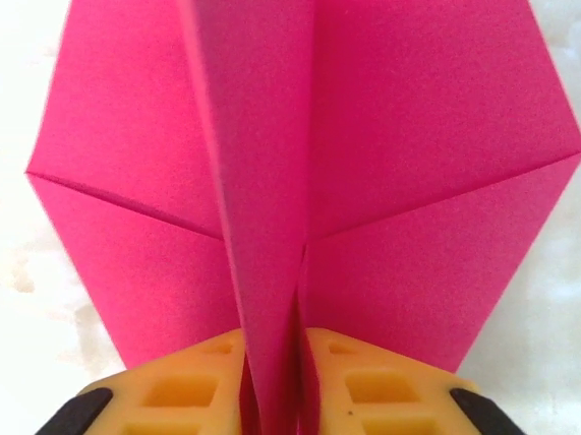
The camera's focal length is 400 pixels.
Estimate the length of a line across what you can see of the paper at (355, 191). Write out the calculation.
Real size ≈ 11.4 cm
Opposite edges: (37, 191), (561, 191)
Size in pixels = 561 − 37 = 524 px
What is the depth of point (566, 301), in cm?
8.9
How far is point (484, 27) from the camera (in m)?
0.08
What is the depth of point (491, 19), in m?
0.08
